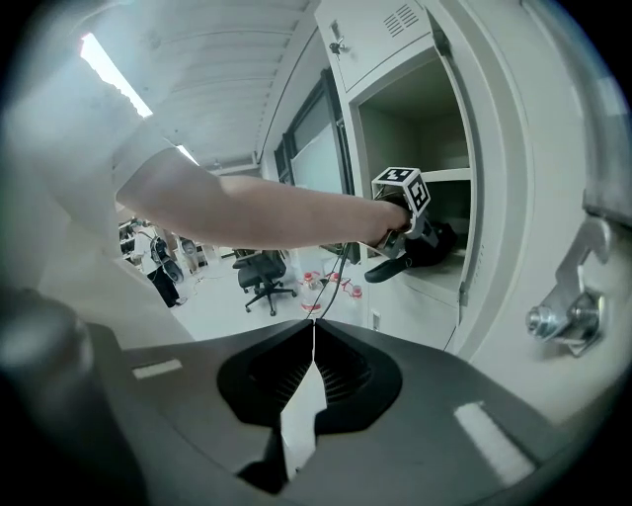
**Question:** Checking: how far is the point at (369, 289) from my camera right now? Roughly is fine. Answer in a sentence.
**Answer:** Along the camera's viewing axis, the point at (369, 289) is 44 cm out.

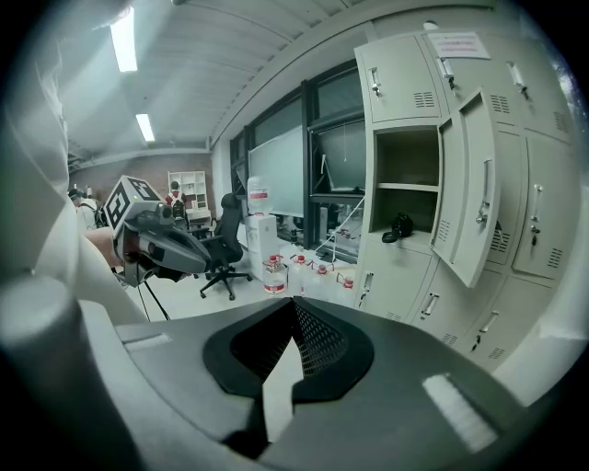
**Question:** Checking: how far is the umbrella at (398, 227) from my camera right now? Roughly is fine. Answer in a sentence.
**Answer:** Along the camera's viewing axis, the umbrella at (398, 227) is 48 cm out.

